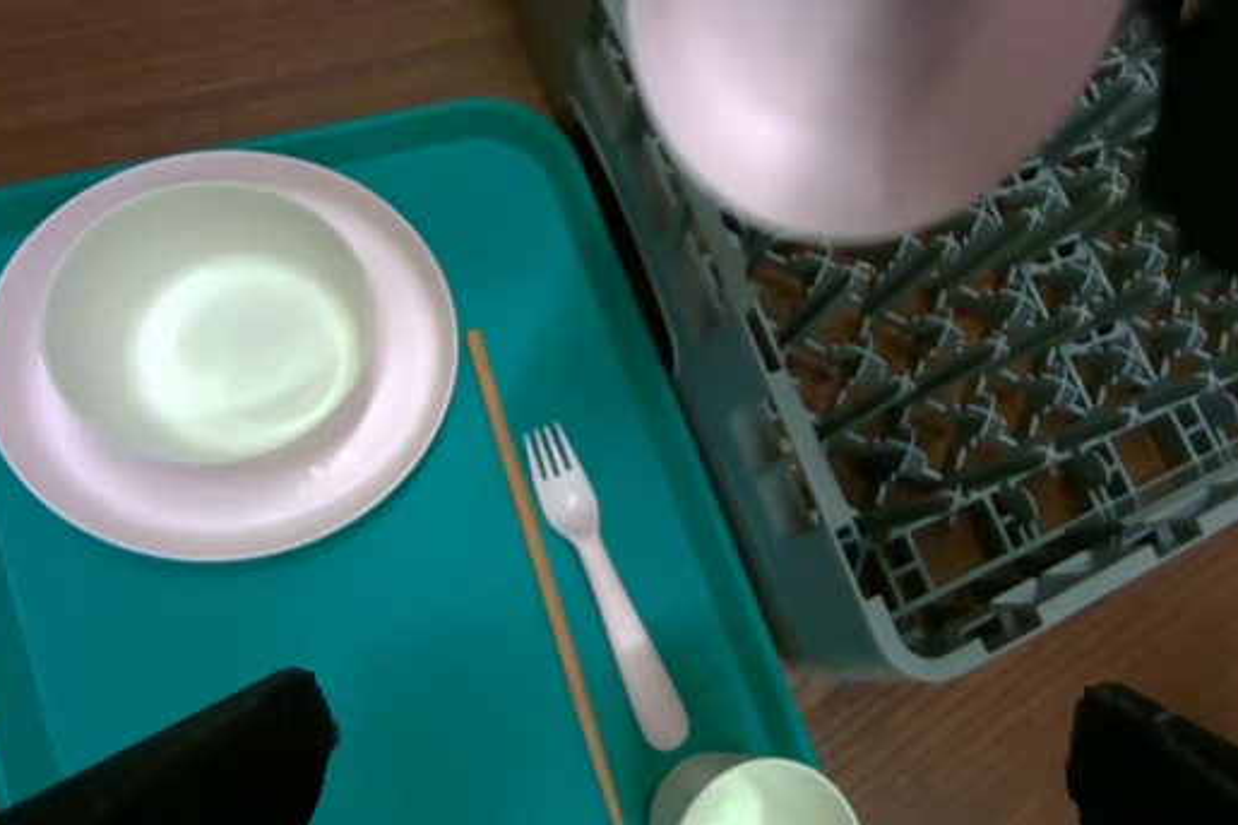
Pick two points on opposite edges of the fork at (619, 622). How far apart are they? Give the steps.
Actual size ≈ 16.1 cm
Endpoints: (538, 429), (672, 749)
Size in pixels = √((672 - 538)² + (749 - 429)²) = 347 px
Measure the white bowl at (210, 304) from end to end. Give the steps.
Actual size ≈ 11.8 cm
Endpoints: (207, 184), (207, 463)
Size in pixels = 463 - 184 = 279 px
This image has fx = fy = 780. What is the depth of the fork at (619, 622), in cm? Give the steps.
Depth = focal length · actual size / size in pixels = 780 · 16.1 / 347 = 36.2 cm
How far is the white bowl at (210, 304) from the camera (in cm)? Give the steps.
Depth = focal length · actual size / size in pixels = 780 · 11.8 / 279 = 33.0 cm
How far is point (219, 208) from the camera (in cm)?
33.2
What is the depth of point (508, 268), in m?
0.395
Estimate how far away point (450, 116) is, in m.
0.395
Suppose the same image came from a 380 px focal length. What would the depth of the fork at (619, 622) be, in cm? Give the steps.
Depth = focal length · actual size / size in pixels = 380 · 16.1 / 347 = 17.6 cm
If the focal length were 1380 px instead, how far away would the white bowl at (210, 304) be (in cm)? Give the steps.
Depth = focal length · actual size / size in pixels = 1380 · 11.8 / 279 = 58.4 cm
